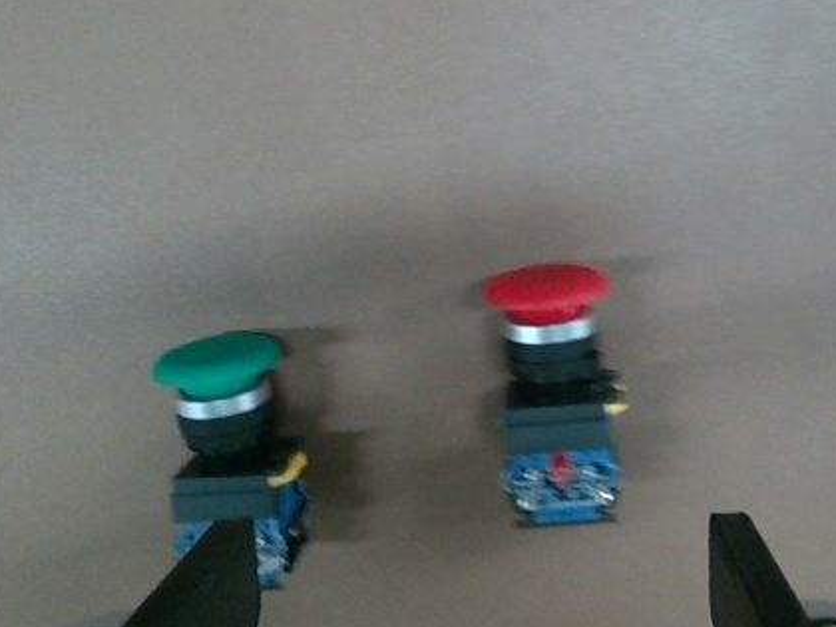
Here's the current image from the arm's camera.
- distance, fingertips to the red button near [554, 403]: 3.0 inches.
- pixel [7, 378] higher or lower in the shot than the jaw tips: Higher.
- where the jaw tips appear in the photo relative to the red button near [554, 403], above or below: Below.
